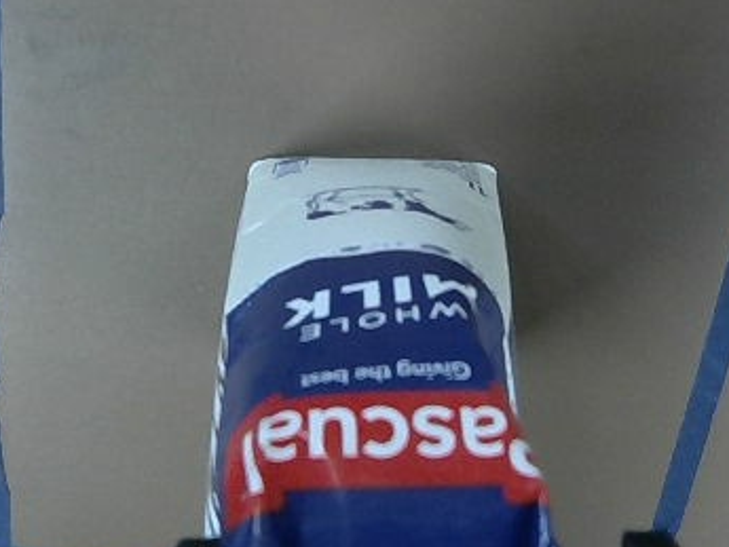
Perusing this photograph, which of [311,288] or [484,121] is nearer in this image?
[311,288]

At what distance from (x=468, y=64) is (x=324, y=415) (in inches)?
6.35

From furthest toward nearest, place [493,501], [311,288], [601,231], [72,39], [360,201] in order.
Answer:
[601,231]
[72,39]
[360,201]
[311,288]
[493,501]

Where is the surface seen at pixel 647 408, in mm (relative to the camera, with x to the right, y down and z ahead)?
(94, 45, 330)

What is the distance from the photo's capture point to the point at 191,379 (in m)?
0.33

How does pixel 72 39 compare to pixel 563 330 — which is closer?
pixel 72 39

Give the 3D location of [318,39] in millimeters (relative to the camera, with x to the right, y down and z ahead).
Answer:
(-13, -67, 278)

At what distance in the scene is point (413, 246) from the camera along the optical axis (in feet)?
0.63

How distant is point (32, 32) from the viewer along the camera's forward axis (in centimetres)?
27.8

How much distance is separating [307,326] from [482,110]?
0.456 feet

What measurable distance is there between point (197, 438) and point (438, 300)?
190mm

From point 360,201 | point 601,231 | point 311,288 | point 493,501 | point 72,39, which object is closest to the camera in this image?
point 493,501

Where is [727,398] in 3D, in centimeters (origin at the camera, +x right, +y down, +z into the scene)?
(12.0, 4.1, 32.8)

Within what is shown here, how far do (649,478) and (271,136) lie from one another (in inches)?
6.90

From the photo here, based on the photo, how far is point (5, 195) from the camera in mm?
299

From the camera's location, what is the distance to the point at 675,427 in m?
0.33

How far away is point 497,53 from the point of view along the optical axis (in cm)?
28.0

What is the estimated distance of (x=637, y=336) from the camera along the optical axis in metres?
0.32

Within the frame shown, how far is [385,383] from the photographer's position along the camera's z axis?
0.493ft

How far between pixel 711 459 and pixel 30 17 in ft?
0.85

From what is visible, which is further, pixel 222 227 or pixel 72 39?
pixel 222 227

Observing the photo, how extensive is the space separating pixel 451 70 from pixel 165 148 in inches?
3.46

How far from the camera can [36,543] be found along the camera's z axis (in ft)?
1.17
